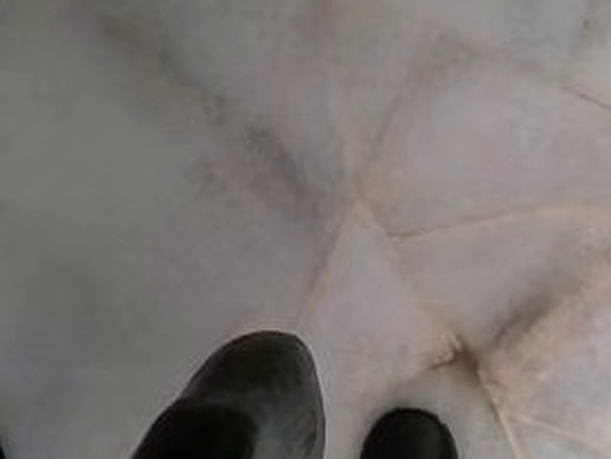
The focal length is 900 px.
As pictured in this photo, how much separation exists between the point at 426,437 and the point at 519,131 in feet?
0.773

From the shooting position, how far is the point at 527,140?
657mm

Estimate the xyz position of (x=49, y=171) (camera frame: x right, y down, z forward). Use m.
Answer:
(-0.187, -0.042, 0.702)

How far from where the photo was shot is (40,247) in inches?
27.33

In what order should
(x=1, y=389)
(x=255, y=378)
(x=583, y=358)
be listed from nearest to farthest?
1. (x=255, y=378)
2. (x=583, y=358)
3. (x=1, y=389)

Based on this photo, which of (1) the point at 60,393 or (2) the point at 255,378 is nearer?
(2) the point at 255,378

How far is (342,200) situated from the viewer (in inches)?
26.33

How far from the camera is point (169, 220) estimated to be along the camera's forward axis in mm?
684

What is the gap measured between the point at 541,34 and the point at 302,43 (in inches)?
7.18

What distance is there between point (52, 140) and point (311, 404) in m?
0.646

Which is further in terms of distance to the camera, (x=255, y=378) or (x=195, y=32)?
(x=195, y=32)

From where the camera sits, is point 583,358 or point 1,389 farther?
point 1,389

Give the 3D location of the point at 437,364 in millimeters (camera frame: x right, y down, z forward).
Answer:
(96, 98, 640)

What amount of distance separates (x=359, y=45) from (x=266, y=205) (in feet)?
0.461

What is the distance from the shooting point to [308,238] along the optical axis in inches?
26.29

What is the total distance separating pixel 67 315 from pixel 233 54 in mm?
229

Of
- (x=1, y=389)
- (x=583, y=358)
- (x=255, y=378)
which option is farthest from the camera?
(x=1, y=389)

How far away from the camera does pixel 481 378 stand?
2.078ft

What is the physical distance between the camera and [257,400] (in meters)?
0.080

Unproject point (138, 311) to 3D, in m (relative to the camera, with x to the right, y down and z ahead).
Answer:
(-0.119, 0.061, 0.677)

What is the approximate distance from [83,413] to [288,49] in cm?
30.7

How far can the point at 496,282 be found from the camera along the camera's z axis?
2.110 feet

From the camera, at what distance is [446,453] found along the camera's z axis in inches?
24.46
